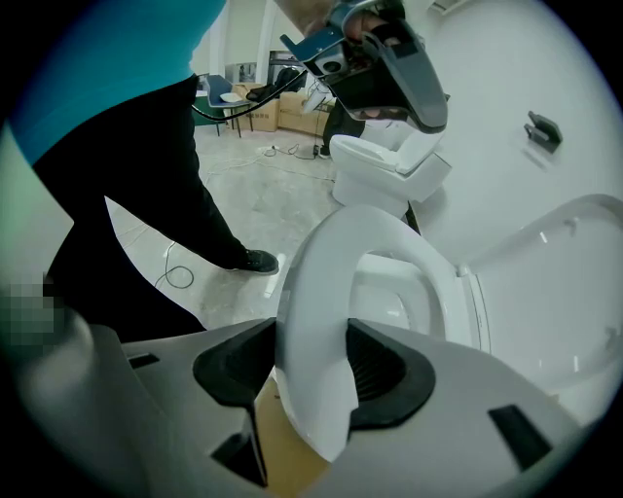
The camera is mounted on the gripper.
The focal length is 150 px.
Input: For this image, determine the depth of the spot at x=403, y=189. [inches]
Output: 31.4 in
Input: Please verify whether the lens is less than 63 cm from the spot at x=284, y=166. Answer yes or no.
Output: no
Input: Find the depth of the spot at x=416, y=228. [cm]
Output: 105.5 cm
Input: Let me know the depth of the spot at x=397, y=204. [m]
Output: 0.948 m
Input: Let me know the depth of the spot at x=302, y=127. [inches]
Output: 68.9 in
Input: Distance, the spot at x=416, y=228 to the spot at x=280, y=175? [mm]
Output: 1220 mm
